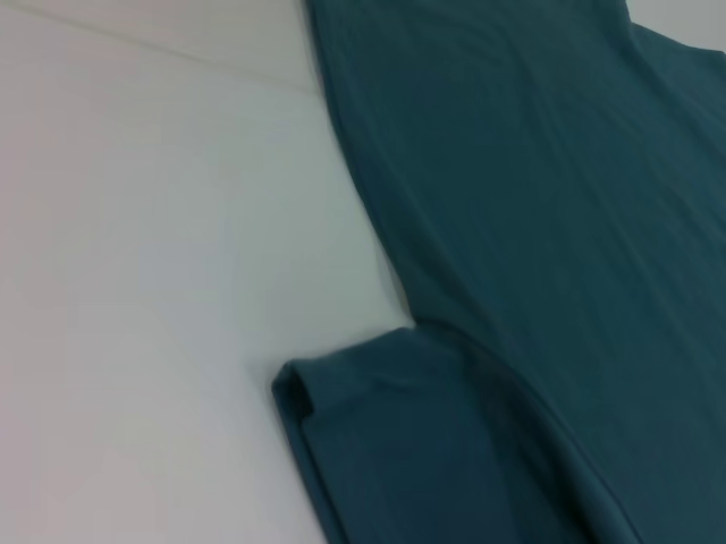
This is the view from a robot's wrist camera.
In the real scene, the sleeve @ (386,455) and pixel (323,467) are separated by 2.6 cm, point to point.
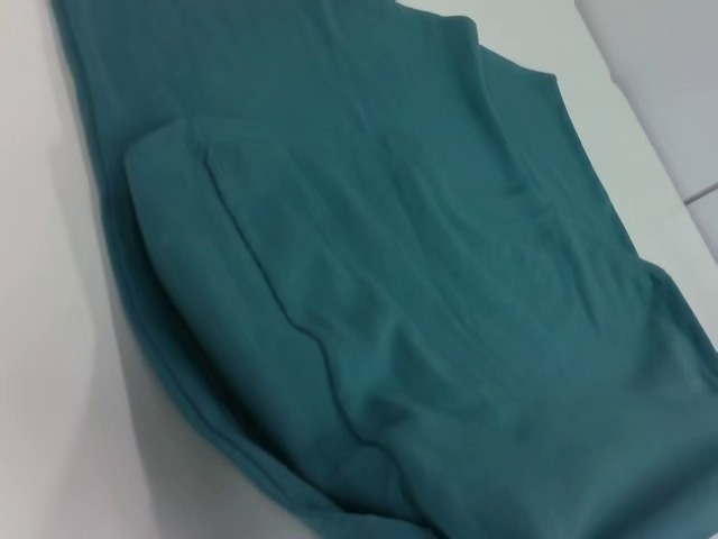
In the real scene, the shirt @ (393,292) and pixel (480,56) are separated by 33.5 cm, point to point.
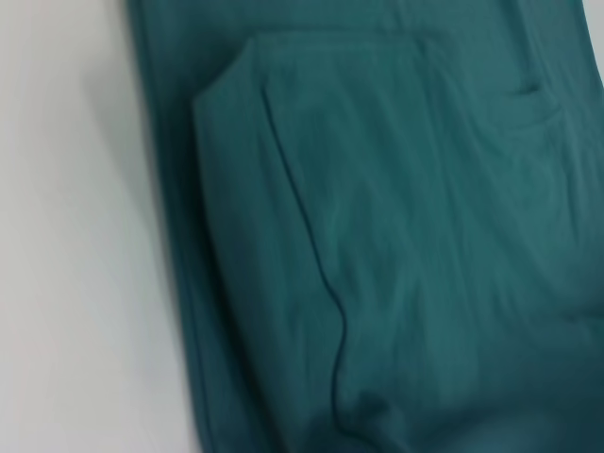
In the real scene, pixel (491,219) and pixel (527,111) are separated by 12.5 cm, point to point.
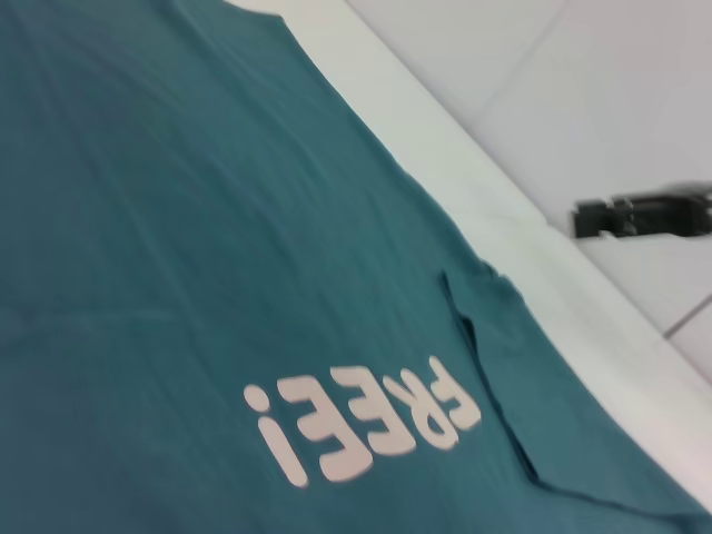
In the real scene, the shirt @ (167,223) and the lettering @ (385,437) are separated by 16.2 cm, point to point.
